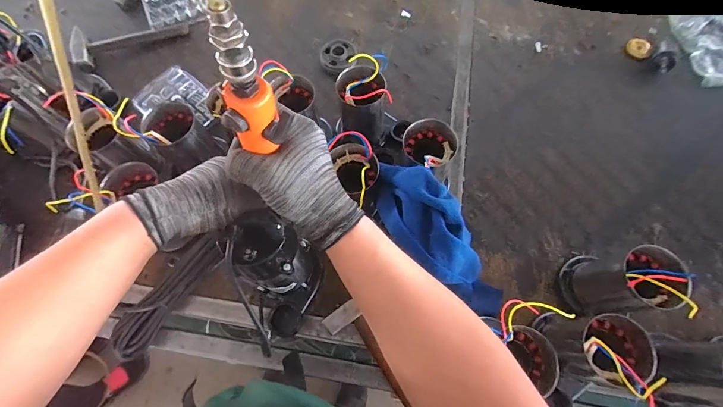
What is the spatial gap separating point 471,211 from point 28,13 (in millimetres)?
1257

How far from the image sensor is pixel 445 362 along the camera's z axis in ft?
0.902

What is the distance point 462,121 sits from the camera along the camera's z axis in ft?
2.601

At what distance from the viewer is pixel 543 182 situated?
735mm

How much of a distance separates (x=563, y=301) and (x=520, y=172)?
0.876ft

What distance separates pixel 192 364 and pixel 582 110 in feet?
5.057

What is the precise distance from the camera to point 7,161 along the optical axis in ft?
2.528

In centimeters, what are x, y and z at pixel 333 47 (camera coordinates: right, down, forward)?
(-6.8, -38.4, 84.8)

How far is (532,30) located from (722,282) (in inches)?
26.97

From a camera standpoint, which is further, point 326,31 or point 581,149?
point 326,31

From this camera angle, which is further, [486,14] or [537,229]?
[486,14]

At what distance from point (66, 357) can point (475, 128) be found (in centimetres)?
76.1

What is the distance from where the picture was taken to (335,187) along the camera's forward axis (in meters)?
0.332

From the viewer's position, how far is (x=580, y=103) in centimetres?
80.7

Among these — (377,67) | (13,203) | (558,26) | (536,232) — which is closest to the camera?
(377,67)

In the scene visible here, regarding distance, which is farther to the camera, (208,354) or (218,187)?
(208,354)

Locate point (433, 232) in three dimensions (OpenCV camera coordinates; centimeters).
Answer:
(10.3, 4.2, 49.0)

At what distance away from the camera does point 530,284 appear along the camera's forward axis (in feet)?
2.137

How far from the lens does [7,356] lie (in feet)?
0.782

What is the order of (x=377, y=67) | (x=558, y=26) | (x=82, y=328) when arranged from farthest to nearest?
1. (x=558, y=26)
2. (x=377, y=67)
3. (x=82, y=328)

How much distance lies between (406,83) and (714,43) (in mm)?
791

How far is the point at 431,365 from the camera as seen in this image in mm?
281

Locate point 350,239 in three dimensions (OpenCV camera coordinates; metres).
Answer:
(-0.010, 0.033, 0.316)
